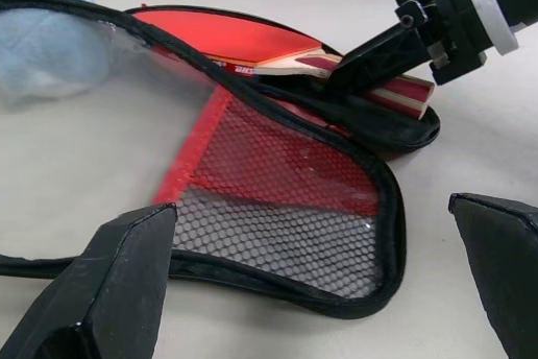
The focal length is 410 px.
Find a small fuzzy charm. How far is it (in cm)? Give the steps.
Pixel: (44, 54)
Edge pixels: (37, 9), (37, 97)
Apparent span = 97 - 9 = 88 px
Actual span ~ 5.1 cm
Distance = focal length * actual span / apparent span = 410 * 5.1 / 88 = 23.8 cm
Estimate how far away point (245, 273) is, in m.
0.163
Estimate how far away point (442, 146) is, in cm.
27.1
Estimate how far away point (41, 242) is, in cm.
16.5
